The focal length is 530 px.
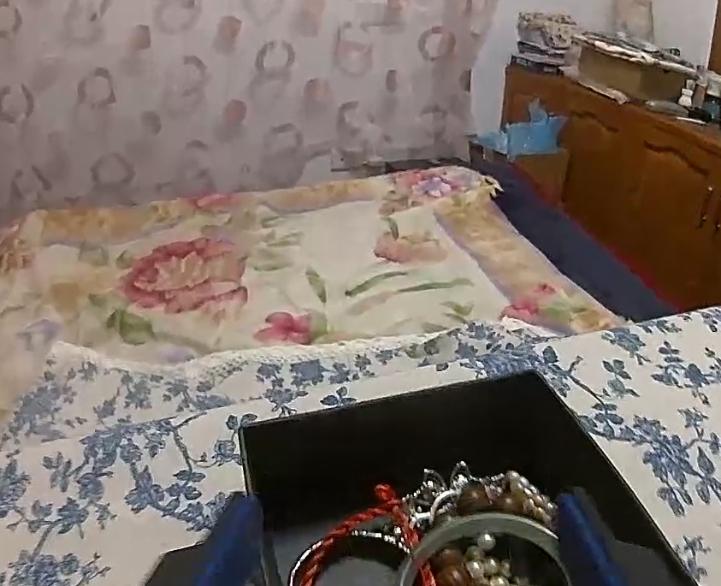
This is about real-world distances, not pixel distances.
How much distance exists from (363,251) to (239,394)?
476 millimetres

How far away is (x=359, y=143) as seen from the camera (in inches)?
80.89

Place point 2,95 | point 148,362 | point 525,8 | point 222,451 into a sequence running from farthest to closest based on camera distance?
point 525,8 → point 2,95 → point 148,362 → point 222,451

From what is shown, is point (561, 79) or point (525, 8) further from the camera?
point (525, 8)

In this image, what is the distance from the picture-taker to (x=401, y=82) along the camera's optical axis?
1.96 meters

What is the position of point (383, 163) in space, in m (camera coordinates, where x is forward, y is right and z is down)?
(2.123, 0.088, -0.533)

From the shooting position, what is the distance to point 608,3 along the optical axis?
71.55 inches

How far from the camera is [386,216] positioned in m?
1.19

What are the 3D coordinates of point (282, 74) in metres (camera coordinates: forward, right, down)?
(1.827, -0.298, -0.814)

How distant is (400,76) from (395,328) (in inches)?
56.73

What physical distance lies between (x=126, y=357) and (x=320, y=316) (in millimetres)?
321

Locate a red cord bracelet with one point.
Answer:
(312, 571)

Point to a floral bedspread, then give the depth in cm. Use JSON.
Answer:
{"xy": [239, 287], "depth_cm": 93.8}

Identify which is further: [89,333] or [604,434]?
[89,333]

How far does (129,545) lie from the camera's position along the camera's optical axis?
0.663ft

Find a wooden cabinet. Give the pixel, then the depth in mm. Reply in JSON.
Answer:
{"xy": [701, 207], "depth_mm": 1272}

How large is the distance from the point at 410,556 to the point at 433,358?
1.692 feet

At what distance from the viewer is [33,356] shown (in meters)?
0.72

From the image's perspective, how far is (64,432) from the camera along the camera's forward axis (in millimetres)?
483

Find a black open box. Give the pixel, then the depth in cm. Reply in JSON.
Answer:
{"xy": [316, 450], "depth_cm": 20.2}

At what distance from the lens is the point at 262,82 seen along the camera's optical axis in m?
1.82
